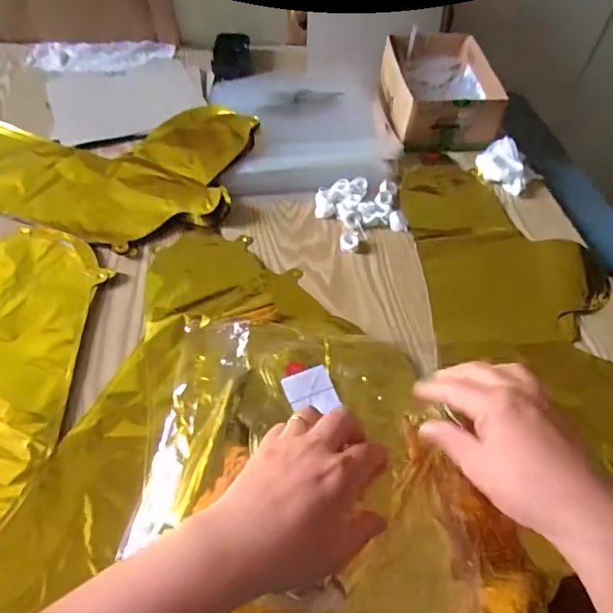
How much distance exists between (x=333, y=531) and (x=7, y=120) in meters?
0.689

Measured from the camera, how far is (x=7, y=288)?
462 millimetres

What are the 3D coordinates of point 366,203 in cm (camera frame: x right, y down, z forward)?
(7.0, -11.9, 55.7)

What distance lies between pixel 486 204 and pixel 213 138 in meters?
0.338

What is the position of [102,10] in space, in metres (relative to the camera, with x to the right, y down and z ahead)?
(-0.325, -0.472, 0.768)

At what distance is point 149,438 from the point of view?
0.381 metres

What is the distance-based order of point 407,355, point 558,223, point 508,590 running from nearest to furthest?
point 508,590
point 407,355
point 558,223

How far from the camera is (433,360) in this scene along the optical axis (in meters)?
0.430

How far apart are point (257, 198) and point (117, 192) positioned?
160 mm

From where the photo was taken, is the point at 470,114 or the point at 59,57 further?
the point at 59,57

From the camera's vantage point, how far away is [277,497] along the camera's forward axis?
0.264m

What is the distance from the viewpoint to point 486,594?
0.326m

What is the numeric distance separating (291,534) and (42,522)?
0.195 meters

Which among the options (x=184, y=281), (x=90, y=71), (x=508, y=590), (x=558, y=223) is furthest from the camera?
(x=90, y=71)

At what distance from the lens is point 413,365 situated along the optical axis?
422mm

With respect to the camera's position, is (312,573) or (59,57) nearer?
(312,573)

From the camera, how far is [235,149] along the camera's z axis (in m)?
0.584

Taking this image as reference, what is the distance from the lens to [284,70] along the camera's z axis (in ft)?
2.625

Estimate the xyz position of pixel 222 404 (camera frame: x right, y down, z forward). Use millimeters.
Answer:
(-67, 78, 384)

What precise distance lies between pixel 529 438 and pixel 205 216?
38.6 cm

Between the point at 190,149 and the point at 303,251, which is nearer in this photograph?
the point at 303,251

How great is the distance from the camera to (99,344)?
0.435 metres

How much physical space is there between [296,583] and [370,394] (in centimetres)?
16.4
